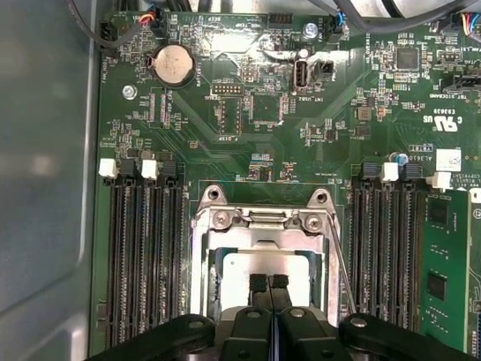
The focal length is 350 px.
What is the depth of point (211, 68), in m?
0.185
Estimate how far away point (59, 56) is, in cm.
15.2
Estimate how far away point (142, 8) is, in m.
0.203
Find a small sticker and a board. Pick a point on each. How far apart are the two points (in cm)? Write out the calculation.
Small sticker: at (448, 158), depth: about 18.2 cm
Board: at (379, 99), depth: about 18.3 cm
Difference in the image plane: about 4.7 cm
Depth difference = 18.3 - 18.2 = 0.1 cm
Straight-line distance = sqrt(difference in the image plane^2 + depth difference^2) = sqrt(4.7^2 + 0.1^2) = 4.7 cm
